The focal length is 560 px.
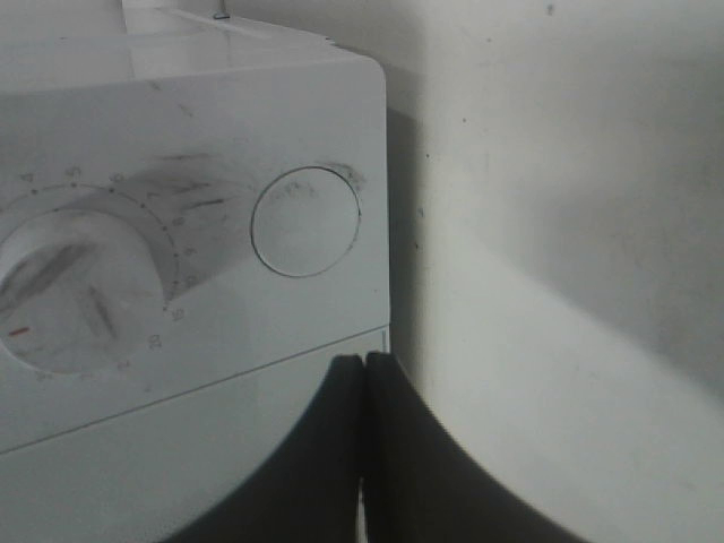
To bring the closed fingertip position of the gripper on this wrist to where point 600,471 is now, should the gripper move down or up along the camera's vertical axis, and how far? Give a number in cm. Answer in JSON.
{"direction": "down", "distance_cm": 2.6}

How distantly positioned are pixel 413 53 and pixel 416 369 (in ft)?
0.398

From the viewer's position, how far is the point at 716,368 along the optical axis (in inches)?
4.40

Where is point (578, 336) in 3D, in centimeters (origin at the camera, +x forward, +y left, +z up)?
(14.4, -5.5, -2.2)

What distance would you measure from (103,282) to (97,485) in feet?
0.254

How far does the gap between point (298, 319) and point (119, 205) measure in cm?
6.6

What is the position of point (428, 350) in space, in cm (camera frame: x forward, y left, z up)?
(21.7, -2.6, -3.9)

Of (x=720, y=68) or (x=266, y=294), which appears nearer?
(x=720, y=68)

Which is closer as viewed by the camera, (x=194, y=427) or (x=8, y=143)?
(x=8, y=143)

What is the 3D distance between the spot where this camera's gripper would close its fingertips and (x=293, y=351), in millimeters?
70

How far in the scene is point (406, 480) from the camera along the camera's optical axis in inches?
2.85

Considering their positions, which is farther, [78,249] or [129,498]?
[129,498]

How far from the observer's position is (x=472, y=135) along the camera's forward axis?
164 millimetres

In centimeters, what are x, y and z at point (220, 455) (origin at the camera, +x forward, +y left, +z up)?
(19.0, 4.7, -6.9)

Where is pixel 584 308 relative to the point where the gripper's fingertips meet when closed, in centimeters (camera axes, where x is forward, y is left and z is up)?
(1.9, -5.5, 1.7)

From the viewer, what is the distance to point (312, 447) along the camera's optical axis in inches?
3.17

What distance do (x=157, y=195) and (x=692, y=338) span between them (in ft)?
0.420

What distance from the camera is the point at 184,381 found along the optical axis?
172 millimetres

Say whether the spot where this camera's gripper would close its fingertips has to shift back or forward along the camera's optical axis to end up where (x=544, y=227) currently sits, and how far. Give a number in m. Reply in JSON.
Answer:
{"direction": "forward", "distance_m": 0.025}

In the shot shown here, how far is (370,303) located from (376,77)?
0.075 metres

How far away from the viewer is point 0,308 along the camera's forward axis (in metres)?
0.125

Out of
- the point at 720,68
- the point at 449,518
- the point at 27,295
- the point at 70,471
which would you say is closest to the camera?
the point at 449,518

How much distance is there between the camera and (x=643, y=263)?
0.399 feet

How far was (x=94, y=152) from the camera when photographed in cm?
13.7

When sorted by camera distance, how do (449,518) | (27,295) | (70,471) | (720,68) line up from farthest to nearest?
(70,471) → (27,295) → (720,68) → (449,518)

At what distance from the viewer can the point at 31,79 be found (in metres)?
0.138

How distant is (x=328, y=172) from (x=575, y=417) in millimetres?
97
